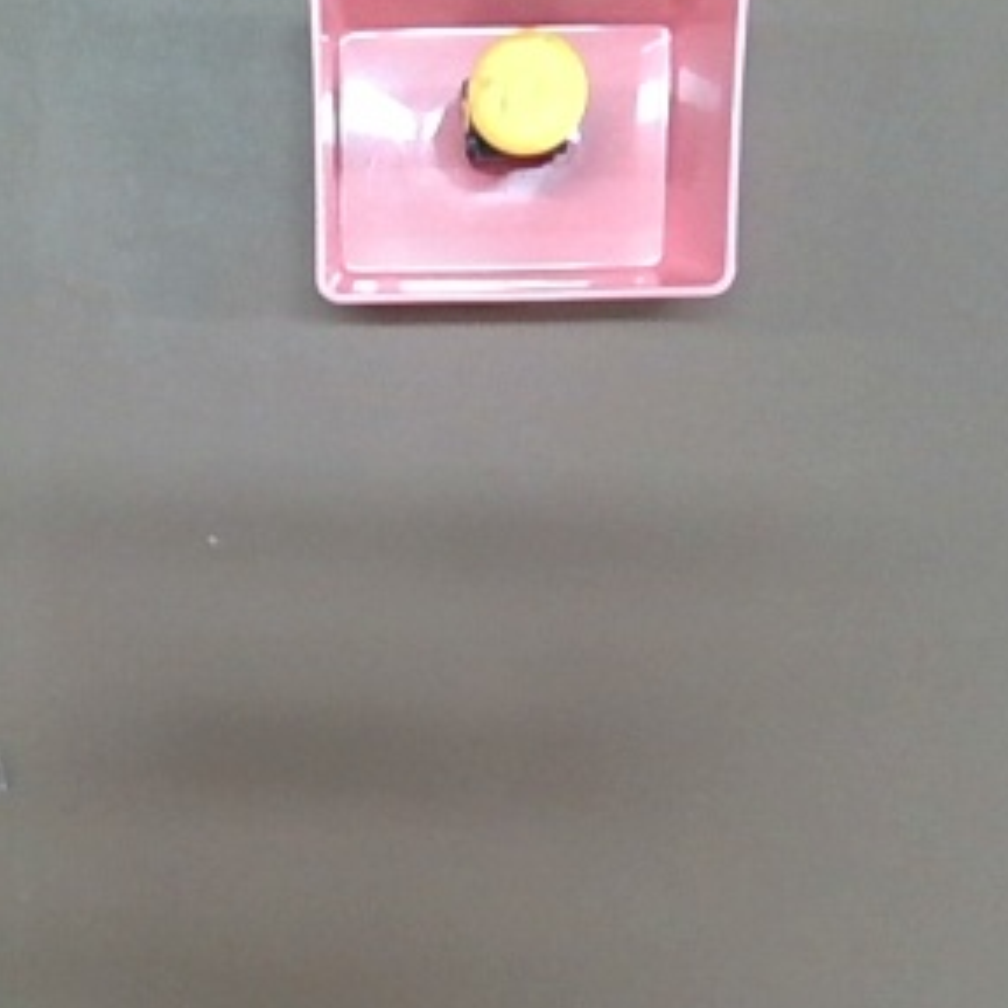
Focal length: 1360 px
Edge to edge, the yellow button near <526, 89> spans 38 mm.
